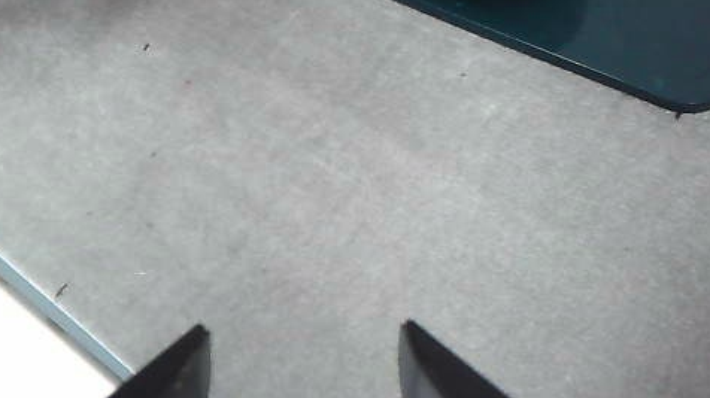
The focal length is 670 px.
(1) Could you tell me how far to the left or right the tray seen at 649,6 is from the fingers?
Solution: Right by 6.9 inches.
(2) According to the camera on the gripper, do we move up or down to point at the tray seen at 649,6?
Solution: Up.
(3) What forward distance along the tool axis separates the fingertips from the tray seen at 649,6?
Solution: Around 9.7 inches.
